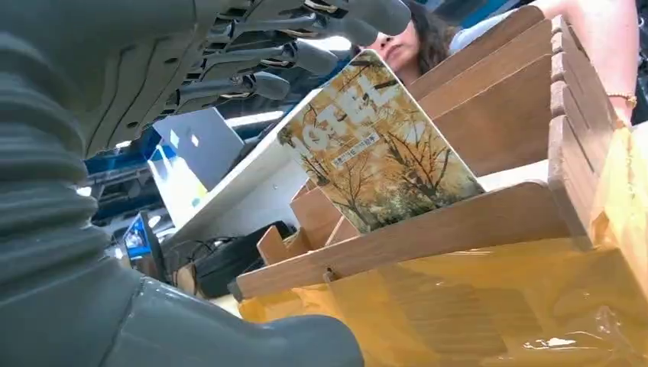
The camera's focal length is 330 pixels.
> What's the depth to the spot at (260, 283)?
19.7 centimetres
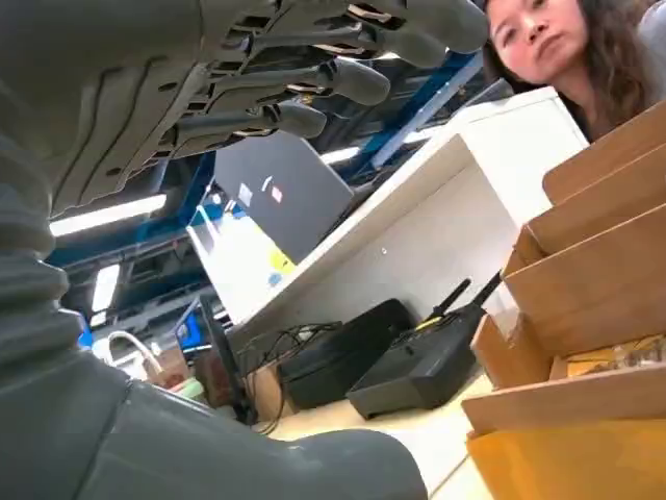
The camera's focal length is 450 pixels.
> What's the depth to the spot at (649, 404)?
12.1 centimetres
